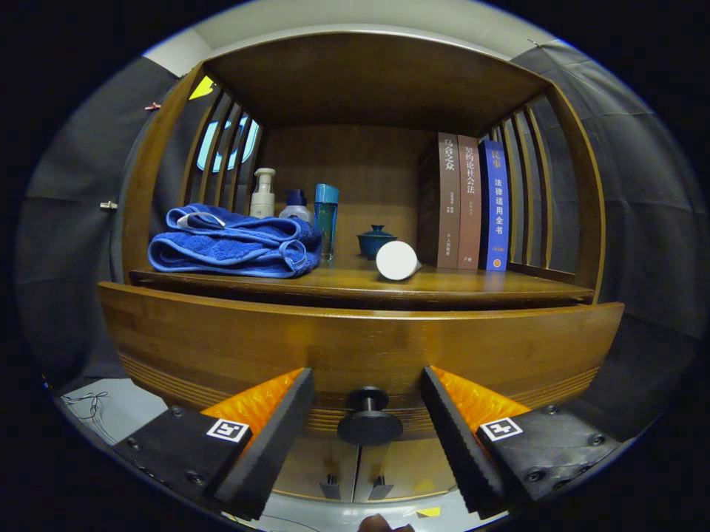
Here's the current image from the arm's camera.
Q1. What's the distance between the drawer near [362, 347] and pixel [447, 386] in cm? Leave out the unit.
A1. 5.5

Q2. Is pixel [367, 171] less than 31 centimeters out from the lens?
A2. no

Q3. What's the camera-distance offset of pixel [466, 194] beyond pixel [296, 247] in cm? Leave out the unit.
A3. 13.2

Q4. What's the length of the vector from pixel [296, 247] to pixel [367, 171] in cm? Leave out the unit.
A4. 36.6

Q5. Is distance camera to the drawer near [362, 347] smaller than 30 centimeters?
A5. yes

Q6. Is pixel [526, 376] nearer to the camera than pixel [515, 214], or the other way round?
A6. pixel [526, 376]

